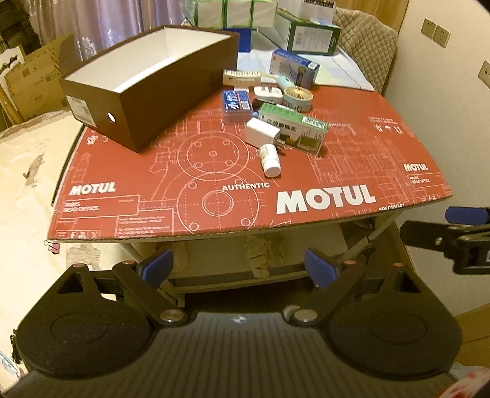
Query: If a lid made to fit the empty brown box at column 147, row 89 were put over the white charger, would it be too small?
Result: no
Query: Laying a cloth over one half of the frame, right or left, which half leaves the part of the red MOTUL board at column 352, row 159 uncovered?
Result: left
